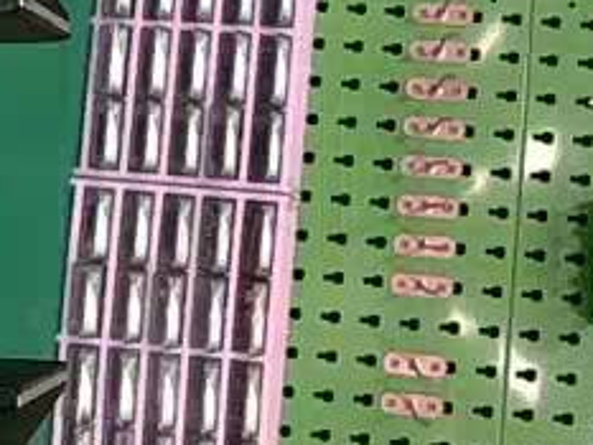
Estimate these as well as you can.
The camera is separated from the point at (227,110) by 555 millimeters.
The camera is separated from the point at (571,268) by 675 millimeters.
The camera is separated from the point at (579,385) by 673 millimeters.
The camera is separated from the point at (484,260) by 685 millimeters.
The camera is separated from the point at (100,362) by 568 millimeters.
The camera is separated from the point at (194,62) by 562 millimeters.
